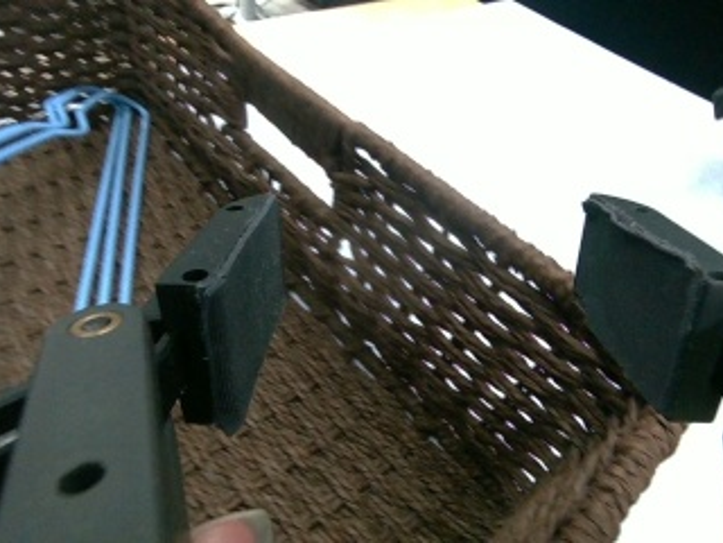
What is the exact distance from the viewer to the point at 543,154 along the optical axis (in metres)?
0.409

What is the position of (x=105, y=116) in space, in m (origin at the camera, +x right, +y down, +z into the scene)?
(-0.179, -0.109, 0.357)

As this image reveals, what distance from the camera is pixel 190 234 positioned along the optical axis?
0.961 feet

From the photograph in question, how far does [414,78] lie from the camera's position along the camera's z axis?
0.469 m

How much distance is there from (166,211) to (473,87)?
31.9 centimetres

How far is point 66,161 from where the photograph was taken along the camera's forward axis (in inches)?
12.66

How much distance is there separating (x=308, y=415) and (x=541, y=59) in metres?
0.496

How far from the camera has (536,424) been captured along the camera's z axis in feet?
0.556

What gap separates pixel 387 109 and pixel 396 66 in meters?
0.085

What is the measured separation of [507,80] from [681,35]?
1.175 feet

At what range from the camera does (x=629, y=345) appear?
9.3 centimetres

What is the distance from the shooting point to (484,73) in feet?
1.634

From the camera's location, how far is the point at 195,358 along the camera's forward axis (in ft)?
0.269

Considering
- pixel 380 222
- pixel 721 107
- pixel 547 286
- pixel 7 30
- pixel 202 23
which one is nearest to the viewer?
pixel 547 286

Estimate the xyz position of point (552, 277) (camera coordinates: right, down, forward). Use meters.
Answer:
(0.058, 0.002, 0.145)

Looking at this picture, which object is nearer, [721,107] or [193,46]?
[193,46]

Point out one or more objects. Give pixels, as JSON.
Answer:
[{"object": "hangers", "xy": [107, 193]}]

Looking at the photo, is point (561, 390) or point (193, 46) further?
point (193, 46)
